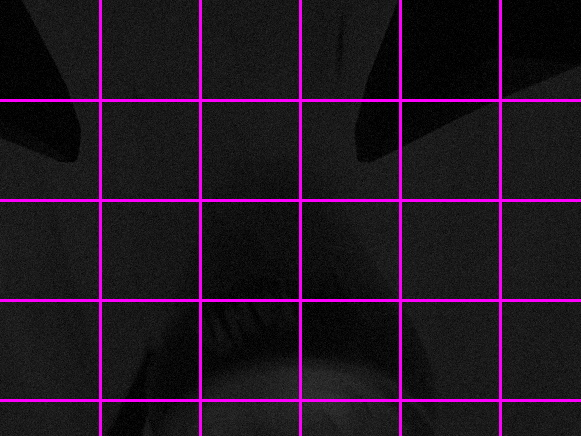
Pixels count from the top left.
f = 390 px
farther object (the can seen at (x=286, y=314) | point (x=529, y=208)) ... Point (x=529, y=208)
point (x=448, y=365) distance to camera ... 22.8cm
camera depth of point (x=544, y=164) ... 19.0cm
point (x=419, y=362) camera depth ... 8.3cm
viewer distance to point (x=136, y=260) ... 19.2cm
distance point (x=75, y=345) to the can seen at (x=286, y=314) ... 18.5cm
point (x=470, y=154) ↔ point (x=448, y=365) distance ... 12.0cm
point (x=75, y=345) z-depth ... 20.8cm
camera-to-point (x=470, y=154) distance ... 18.5cm
